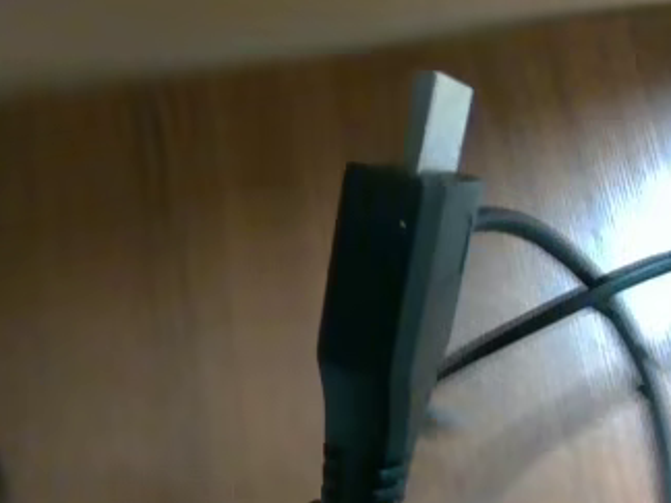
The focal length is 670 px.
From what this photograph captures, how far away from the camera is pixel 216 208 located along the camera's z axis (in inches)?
16.56

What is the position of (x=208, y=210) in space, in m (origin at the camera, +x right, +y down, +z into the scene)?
(-0.078, -0.025, 0.421)

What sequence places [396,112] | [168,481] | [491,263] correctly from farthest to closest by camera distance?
[396,112] > [491,263] > [168,481]

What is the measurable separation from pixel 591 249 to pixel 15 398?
1.162ft

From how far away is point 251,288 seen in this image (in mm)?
406

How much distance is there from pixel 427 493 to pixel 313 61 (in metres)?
0.279

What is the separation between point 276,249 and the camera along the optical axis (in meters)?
0.412

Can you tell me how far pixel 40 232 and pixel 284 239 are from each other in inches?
5.93

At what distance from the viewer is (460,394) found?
38.5 cm

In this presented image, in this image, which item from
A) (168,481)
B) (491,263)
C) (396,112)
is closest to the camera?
(168,481)

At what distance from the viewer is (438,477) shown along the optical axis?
373 millimetres

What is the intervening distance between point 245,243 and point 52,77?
0.557ft

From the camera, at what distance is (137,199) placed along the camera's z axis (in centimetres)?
42.5

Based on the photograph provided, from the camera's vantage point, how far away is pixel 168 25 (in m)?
0.416

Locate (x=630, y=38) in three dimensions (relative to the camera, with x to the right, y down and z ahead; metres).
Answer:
(0.194, -0.140, 0.439)

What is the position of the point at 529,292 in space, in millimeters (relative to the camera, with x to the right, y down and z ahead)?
(117, 25, 401)

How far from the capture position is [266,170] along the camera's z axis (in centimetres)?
42.6

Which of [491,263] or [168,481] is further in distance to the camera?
[491,263]

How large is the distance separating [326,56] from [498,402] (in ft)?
0.803

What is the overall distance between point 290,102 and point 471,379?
20.8cm

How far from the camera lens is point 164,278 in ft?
1.345

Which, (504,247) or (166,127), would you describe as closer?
(504,247)

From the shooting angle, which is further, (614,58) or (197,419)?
(614,58)
